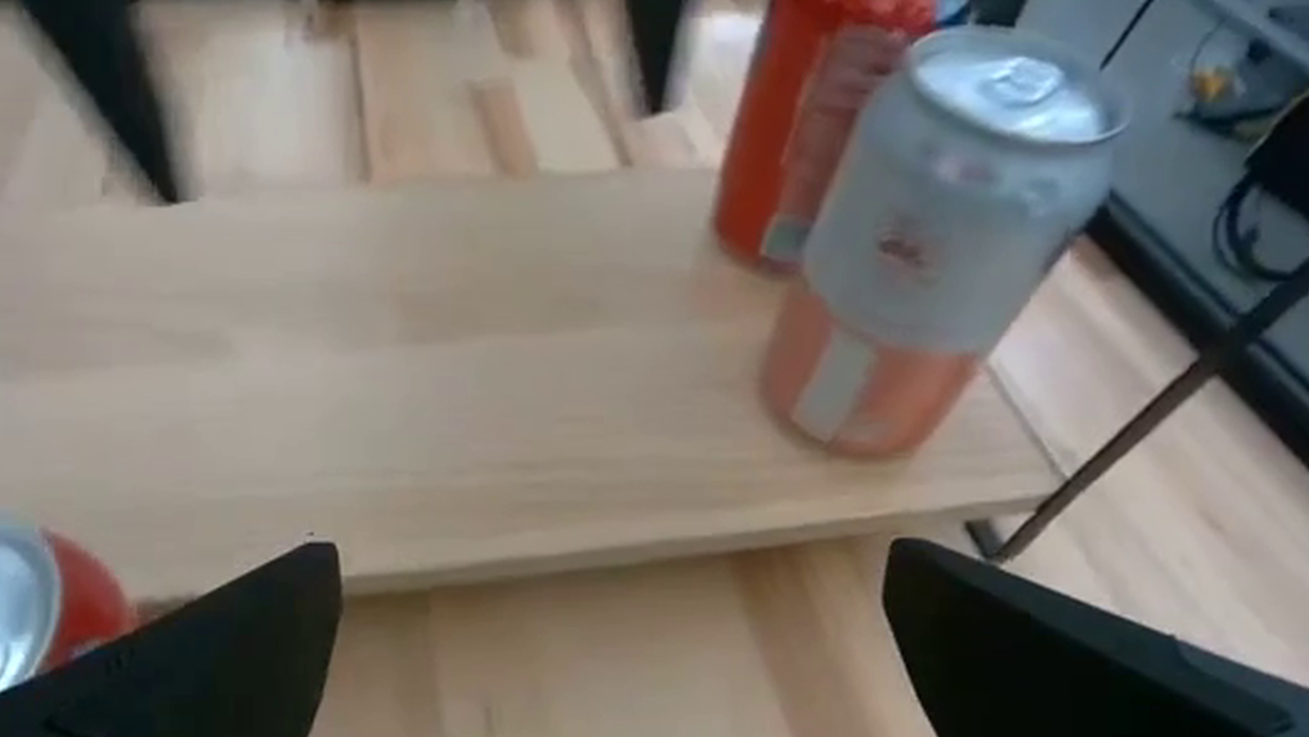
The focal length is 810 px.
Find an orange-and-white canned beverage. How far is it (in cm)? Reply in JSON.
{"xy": [976, 168], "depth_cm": 19.9}
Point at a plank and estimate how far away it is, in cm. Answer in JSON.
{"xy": [421, 372], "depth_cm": 29.8}
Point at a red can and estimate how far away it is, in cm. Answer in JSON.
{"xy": [842, 23], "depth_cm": 25.9}
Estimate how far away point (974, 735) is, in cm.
8.9
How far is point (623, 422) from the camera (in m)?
0.29
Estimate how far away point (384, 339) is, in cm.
30.7
